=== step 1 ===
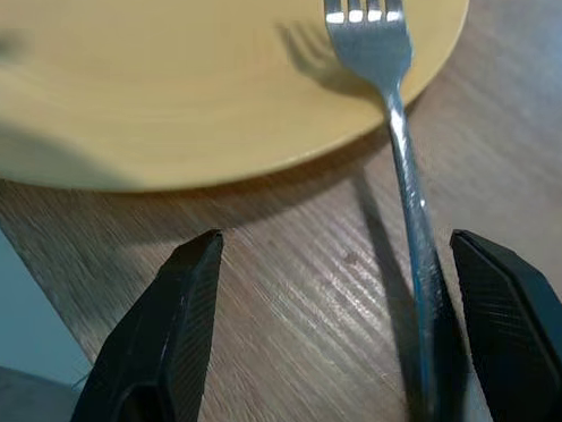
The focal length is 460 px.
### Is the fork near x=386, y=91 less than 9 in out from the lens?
yes

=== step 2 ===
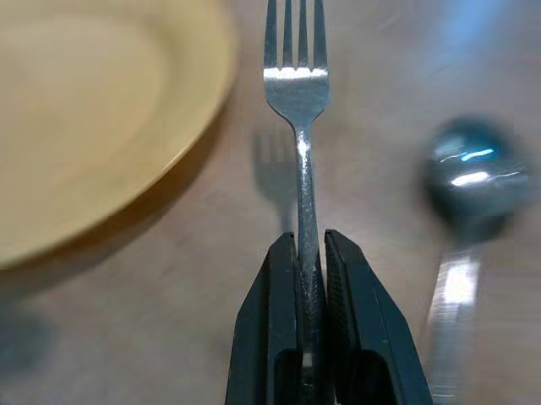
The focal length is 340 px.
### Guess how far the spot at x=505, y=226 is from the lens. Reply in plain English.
Close to 5.0 in.

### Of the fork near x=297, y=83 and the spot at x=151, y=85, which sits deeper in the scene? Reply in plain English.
The farther one is the spot at x=151, y=85.

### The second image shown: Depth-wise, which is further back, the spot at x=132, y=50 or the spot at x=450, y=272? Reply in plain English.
The spot at x=132, y=50.

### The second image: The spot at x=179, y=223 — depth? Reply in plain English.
Looks like 5.2 in.

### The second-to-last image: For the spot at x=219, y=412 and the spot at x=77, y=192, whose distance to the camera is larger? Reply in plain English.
The spot at x=77, y=192 is the farther one.

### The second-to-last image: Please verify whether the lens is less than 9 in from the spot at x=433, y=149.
yes

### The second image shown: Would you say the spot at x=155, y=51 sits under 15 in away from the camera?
yes

